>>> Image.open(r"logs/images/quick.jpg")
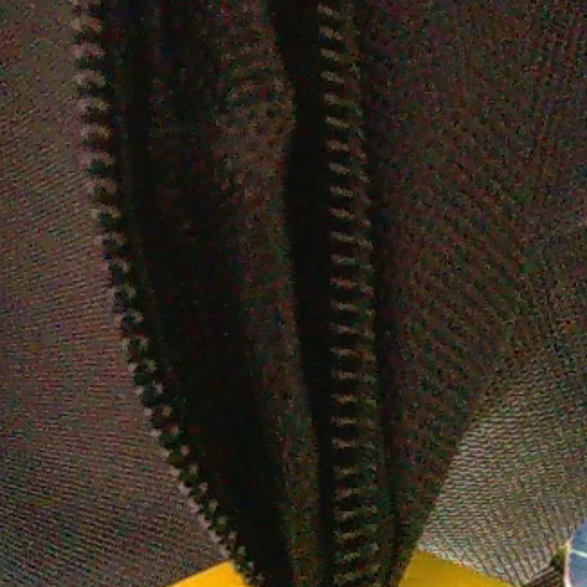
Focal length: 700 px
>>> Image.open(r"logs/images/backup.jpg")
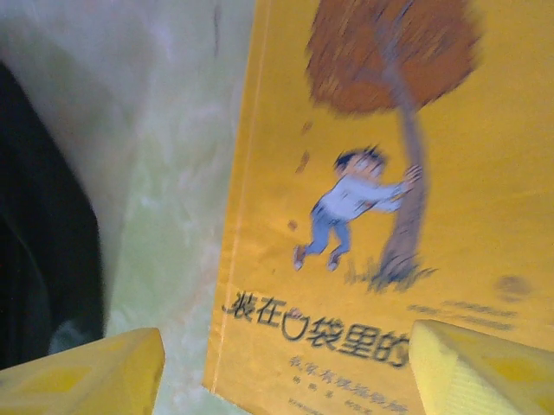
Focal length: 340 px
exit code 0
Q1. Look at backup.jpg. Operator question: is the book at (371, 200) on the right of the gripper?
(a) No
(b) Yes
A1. b

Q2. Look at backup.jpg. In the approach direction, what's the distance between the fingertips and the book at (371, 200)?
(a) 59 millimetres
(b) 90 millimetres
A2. a

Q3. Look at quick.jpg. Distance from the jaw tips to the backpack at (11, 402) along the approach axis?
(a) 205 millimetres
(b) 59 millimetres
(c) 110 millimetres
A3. c

